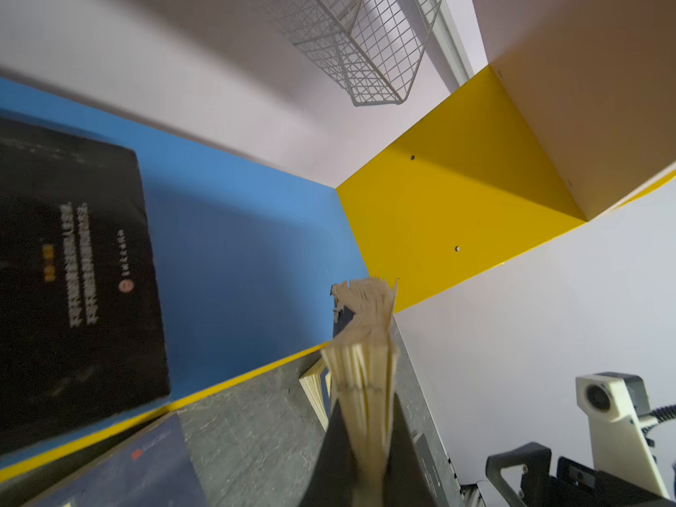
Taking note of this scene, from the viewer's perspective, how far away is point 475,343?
2.117 ft

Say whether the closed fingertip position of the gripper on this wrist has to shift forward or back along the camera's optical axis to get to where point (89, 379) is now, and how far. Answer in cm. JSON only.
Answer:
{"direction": "forward", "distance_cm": 4.9}

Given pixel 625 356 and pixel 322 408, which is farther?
pixel 625 356

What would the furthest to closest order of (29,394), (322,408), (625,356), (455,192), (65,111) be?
(625,356) > (322,408) > (455,192) > (65,111) > (29,394)

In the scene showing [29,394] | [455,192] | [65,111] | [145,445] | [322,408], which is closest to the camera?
[29,394]

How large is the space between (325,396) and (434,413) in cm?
41.1

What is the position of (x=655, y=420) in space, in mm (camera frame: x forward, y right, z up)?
(220, 268, -132)

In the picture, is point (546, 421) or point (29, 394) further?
point (546, 421)

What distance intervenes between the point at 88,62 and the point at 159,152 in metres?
0.21

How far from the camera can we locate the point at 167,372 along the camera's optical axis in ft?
0.55

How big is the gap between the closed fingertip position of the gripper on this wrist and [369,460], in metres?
0.03

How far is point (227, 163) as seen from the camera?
29.2cm

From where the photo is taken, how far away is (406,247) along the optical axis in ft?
1.23

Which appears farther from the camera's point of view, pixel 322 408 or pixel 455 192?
pixel 322 408

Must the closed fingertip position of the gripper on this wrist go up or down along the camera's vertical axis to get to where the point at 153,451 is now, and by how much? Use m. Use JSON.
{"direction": "down", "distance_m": 0.109}

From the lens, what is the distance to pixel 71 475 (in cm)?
22.8

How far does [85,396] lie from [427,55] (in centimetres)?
58.0

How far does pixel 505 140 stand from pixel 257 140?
404mm

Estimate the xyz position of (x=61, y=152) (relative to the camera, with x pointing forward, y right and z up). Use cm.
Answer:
(16.6, -14.9, 5.1)

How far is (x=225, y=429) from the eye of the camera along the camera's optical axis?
1.070ft

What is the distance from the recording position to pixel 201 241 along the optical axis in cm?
23.5

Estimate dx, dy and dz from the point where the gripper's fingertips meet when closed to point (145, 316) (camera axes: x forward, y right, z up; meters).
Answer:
(0.073, -0.113, 0.017)

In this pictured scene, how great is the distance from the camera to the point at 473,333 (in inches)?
25.55

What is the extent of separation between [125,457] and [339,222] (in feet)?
1.00

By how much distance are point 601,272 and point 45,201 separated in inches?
30.21

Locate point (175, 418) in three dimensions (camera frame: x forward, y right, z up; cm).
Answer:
(27.8, -14.8, -14.2)

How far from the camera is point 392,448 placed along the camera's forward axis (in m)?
0.07
